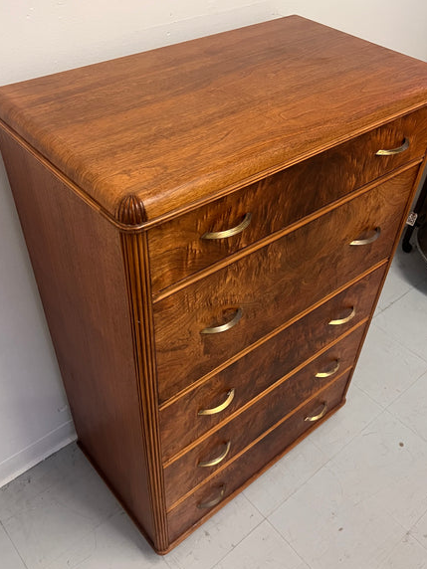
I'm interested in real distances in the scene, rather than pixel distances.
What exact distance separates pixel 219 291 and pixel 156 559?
0.84 m

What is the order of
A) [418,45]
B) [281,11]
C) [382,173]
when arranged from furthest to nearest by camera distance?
1. [418,45]
2. [281,11]
3. [382,173]

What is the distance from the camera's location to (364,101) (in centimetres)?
77

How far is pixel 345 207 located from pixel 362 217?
82 mm

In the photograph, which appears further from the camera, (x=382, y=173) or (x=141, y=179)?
(x=382, y=173)

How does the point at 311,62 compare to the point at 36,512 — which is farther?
the point at 36,512

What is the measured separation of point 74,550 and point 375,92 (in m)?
1.23

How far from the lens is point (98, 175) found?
1.97ft

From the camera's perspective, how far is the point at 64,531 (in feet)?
4.24

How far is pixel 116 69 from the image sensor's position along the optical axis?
84 cm

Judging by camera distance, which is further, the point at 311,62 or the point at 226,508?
the point at 226,508

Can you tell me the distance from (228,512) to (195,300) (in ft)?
2.75

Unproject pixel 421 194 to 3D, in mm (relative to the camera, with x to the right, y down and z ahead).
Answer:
(855, -370, 2048)

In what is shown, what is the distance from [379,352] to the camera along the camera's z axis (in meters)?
1.75

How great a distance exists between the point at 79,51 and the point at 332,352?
0.88 metres

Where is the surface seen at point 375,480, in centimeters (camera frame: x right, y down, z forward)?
(46, 56, 143)

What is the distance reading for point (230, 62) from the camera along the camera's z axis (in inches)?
34.4

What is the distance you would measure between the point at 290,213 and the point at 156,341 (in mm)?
280

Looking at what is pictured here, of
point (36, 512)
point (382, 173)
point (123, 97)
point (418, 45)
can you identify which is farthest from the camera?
point (418, 45)

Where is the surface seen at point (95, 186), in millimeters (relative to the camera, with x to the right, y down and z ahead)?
(-139, -115, 594)

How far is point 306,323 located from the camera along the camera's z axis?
1046 millimetres

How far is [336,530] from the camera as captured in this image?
1.32 meters

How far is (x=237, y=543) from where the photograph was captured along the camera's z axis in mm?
1287
